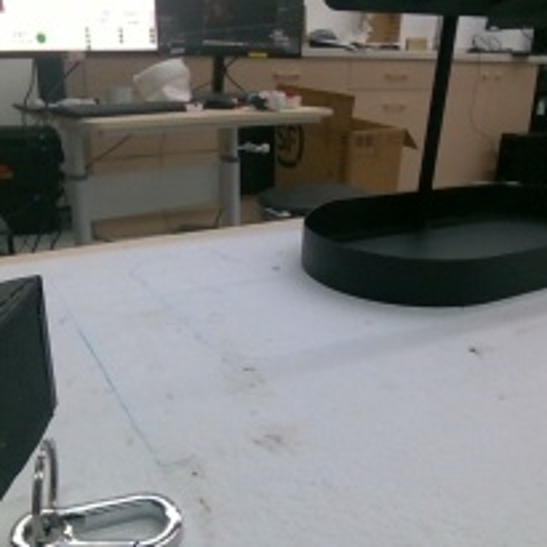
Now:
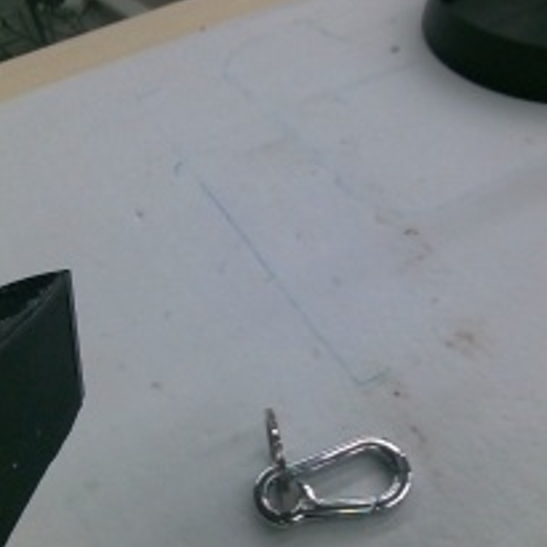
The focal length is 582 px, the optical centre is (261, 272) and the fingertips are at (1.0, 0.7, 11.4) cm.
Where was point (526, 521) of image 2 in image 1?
out of view
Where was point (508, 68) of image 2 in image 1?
[357, 273]
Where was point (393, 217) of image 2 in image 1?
[237, 360]
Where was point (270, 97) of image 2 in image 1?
[163, 286]
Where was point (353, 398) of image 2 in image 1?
[151, 475]
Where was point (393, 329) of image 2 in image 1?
[208, 429]
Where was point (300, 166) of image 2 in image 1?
[169, 326]
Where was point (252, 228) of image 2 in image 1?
[110, 359]
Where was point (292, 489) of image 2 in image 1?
[54, 533]
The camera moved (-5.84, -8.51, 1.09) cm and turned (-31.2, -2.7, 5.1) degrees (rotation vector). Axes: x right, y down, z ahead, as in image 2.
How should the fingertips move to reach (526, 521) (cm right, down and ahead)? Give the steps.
In image 1: out of view, so can't triangulate
Depth ≈ 17.0 cm
Right of the camera = (x − centre x) × depth / focal length = (526 − 261) × 17.0 / 582 = 7.7 cm
Down from the camera = (y − centre y) × depth / focal length = (521 − 272) × 17.0 / 582 = 7.3 cm
Offset = (right, down, depth) − fingertips = (7.7, 7.3, 17.0) − (1.0, 0.7, 11.4) = (6.7, 6.6, 5.6) cm
Between the fingers? no
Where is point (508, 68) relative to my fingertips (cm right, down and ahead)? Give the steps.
In image 1: (357, 273)
Lens distortion: small
With the camera's turn undone = (357, 273) rotated by (31.2, 2.7, -5.1) degrees = (389, -93)
Shift in y = -93 − 68 = -161 px
Pixels from centre = -93 − 272 = -365 px
Depth = (focal length × move down − pixels from centre × move ahead) / shift = (582 × (-8.51) − (-365) × 1.09) / (-161) = (-4952.82 − (-397.85)) / (-161) = -4554.97 / (-161) = 28.3 cm
Right of the camera = (x − centre x) × depth / focal length = (508 − 261) × 28.3 / 582 = 12.0 cm
Down from the camera = (y − centre y) × depth / focal length = (68 − 272) × 28.3 / 582 = -9.9 cm
Offset = (right, down, depth) − fingertips = (12.0, -9.9, 28.3) − (1.0, 0.7, 11.4) = (11.0, -10.6, 16.9) cm
Between the fingers? no
